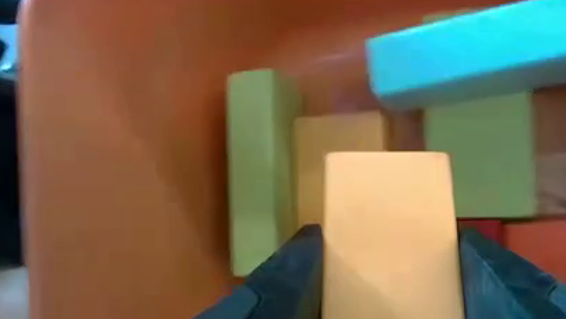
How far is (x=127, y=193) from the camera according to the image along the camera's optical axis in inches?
5.13

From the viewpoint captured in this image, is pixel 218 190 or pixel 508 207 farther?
pixel 218 190

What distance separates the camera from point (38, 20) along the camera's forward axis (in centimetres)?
10.6

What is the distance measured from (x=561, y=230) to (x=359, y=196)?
66 mm

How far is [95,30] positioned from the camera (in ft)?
0.39

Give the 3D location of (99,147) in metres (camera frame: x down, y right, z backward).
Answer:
(-0.003, -0.047, -0.125)

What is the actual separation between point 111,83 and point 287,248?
0.07 m

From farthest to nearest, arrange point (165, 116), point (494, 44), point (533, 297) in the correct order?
point (165, 116)
point (494, 44)
point (533, 297)

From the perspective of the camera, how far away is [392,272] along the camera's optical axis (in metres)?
0.09

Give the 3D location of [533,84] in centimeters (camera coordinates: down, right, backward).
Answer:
(-2.2, 7.1, -12.1)

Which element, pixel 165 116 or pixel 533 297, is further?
pixel 165 116

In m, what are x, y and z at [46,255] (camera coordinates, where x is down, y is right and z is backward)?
(0.022, -0.052, -0.108)

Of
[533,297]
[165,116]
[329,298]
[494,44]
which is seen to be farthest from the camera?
[165,116]

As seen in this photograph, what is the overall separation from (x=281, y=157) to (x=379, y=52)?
44mm

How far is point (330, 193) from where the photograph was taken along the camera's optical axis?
10.2 centimetres

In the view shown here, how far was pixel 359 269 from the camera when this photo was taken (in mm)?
93

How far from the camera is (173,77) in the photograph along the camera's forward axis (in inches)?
5.57

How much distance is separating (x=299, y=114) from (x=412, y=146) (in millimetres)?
41

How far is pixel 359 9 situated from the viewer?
0.490 feet

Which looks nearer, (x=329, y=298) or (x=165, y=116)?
(x=329, y=298)

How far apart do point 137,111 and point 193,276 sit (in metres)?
0.05

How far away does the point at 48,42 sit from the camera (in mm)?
109

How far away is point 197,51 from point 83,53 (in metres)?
0.04
